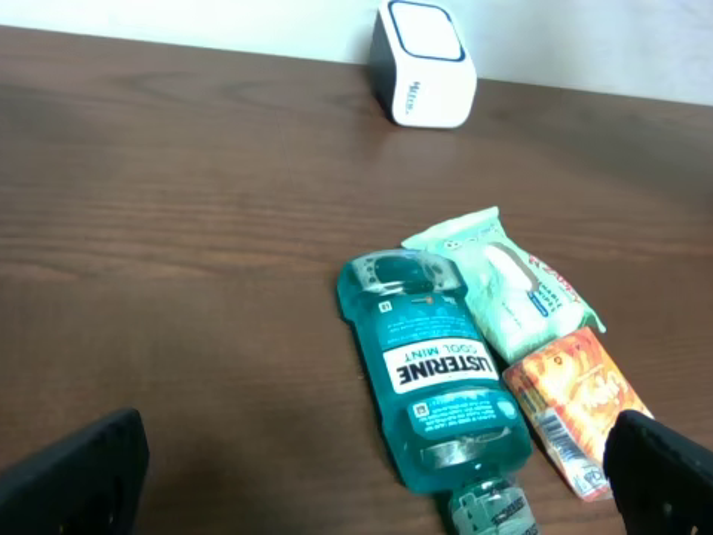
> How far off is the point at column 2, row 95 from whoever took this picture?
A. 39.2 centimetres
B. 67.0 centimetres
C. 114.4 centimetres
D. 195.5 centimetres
A
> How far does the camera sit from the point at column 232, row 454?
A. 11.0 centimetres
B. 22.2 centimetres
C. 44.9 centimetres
B
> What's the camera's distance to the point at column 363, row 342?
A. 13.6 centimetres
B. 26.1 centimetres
B
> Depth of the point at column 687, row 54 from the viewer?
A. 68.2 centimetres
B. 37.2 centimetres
A
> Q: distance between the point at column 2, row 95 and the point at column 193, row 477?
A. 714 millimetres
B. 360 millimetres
B
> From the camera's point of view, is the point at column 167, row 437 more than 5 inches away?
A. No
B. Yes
B
